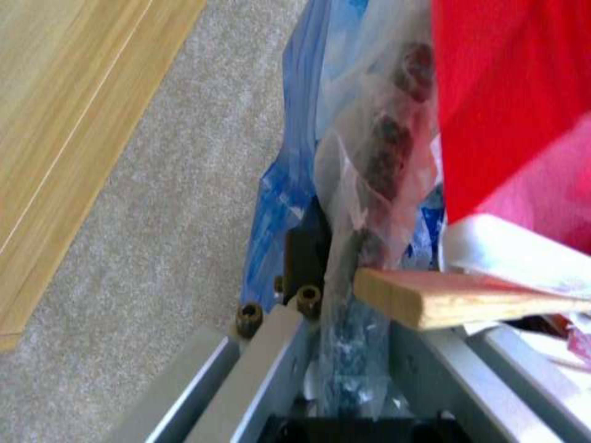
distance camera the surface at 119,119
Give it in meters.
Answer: Roughly 0.403 meters.
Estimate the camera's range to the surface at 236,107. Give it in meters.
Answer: Roughly 0.458 meters.
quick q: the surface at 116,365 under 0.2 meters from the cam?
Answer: No.
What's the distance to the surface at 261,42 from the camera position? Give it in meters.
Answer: Roughly 0.482 meters.
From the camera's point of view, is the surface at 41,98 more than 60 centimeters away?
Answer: No.
